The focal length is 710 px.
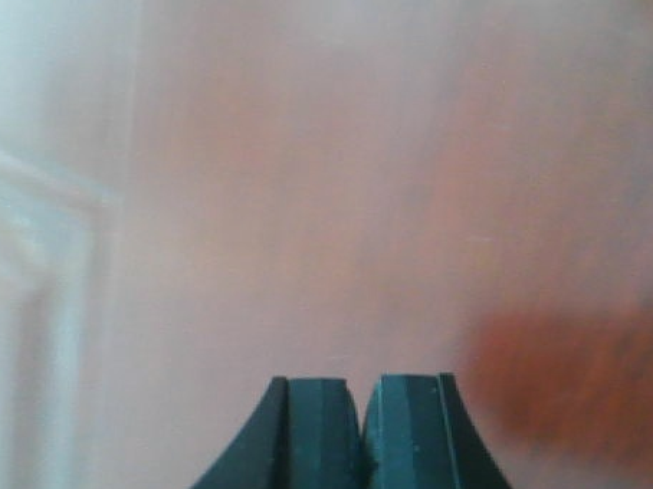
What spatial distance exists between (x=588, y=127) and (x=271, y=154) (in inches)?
2.99

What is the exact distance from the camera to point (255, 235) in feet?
0.575

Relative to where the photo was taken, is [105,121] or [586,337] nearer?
[586,337]

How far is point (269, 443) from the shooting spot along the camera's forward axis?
0.300 ft

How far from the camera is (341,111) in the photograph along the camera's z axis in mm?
154

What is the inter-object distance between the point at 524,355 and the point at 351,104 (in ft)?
0.207

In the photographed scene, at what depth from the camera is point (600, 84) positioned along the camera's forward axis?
11.7 cm

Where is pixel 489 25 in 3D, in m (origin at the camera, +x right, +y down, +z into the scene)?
(0.029, -0.039, 0.127)

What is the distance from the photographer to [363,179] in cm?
15.2

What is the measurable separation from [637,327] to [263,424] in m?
0.065

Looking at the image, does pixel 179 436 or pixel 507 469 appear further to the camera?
pixel 179 436

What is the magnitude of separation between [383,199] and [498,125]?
0.030 m

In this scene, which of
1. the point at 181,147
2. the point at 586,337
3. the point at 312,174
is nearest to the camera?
the point at 586,337

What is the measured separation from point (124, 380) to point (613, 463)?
14.6 centimetres

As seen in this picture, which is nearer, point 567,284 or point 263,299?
point 567,284

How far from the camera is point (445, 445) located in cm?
9.1

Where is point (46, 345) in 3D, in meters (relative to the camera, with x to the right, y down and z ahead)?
(-0.092, 0.034, 0.242)

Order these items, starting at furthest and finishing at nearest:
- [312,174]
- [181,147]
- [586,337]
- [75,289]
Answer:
[75,289] → [181,147] → [312,174] → [586,337]

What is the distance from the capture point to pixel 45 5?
0.685 ft

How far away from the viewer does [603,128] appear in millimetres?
117

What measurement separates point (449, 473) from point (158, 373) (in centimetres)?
13.7

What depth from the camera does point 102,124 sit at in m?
0.208

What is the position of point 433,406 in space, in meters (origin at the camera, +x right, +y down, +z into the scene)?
(0.015, 0.022, 0.098)
